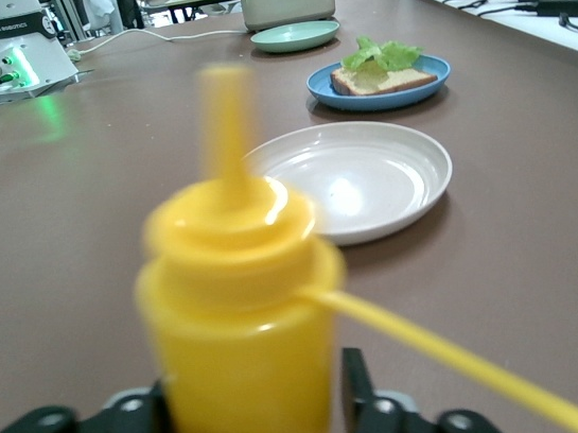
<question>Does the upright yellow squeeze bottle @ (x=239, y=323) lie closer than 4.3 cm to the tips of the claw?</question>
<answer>No.</answer>
